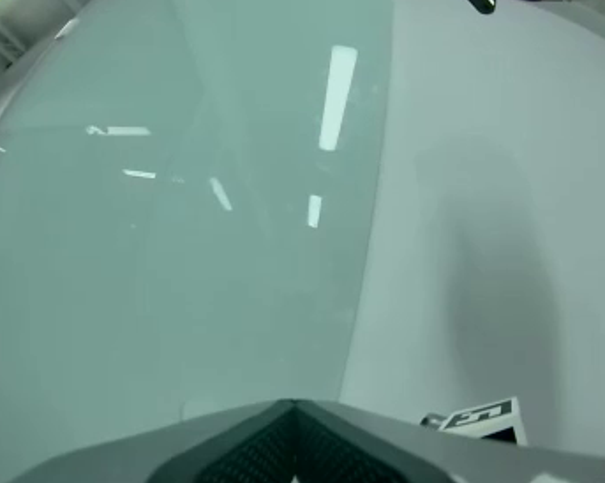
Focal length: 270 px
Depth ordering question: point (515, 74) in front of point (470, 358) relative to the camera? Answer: No
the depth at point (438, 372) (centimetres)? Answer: 33.1
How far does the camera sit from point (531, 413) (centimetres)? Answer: 26.5
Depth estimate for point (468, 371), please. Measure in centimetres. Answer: 32.1
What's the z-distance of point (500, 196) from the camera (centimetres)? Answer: 37.8
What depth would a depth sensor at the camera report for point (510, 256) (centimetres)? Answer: 34.7
